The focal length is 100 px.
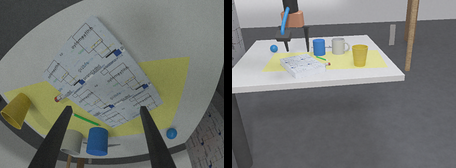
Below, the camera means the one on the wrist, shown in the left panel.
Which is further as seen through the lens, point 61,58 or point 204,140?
point 204,140

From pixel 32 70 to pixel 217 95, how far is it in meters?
2.341

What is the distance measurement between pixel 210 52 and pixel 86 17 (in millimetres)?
266

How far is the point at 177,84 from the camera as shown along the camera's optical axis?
0.672 ft

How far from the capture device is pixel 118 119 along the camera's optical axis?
0.755ft

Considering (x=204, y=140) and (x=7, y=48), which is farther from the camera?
(x=204, y=140)

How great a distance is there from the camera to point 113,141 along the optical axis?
1.209 ft

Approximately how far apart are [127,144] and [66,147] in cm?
25.1

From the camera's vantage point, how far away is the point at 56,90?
21.8cm

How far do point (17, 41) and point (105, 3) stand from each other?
4.096 feet

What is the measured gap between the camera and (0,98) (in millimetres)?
1292

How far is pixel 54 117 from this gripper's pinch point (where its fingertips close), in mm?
249

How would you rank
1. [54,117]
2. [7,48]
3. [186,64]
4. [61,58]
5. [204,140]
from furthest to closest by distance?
[204,140] > [7,48] > [54,117] > [186,64] > [61,58]

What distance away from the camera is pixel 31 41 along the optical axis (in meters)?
0.149

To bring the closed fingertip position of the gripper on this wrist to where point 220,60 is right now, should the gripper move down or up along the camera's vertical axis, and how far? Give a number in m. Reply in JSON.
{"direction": "up", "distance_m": 0.092}

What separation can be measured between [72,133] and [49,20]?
0.330 m

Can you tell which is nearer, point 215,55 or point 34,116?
point 215,55

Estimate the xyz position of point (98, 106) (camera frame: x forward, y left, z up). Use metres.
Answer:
(0.206, 0.027, -0.046)

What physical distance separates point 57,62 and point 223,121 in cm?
211.4

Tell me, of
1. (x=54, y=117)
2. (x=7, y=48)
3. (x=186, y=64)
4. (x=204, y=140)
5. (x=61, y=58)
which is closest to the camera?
(x=61, y=58)

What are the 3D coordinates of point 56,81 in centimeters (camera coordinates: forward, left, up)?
(17.0, 10.0, 0.4)

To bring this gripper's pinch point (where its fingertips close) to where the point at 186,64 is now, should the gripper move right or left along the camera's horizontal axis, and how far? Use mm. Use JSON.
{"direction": "right", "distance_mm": 163}

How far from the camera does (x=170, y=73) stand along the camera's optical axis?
189mm

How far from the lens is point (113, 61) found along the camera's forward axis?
14.8 cm

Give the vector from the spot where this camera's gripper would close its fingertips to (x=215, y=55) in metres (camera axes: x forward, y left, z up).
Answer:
(0.030, -0.259, 0.099)

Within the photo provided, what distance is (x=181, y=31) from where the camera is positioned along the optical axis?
13.9 cm

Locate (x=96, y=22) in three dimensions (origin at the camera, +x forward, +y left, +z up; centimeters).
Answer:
(11.6, 1.9, 7.8)
